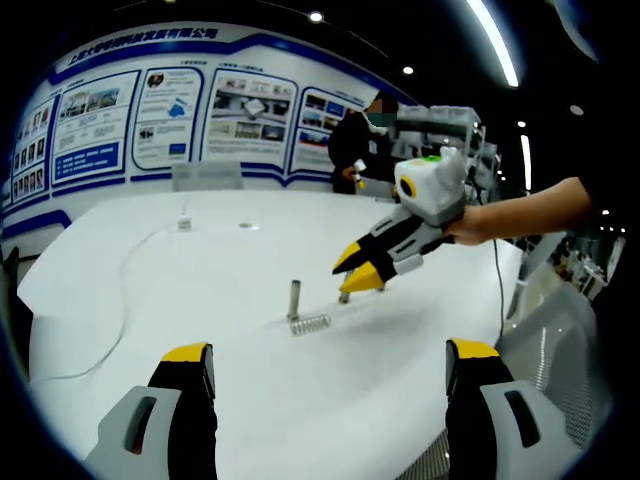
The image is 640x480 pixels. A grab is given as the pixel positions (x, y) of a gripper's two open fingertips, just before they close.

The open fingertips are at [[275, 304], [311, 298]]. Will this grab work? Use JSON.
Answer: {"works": true}

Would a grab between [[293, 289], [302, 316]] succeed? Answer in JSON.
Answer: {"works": true}

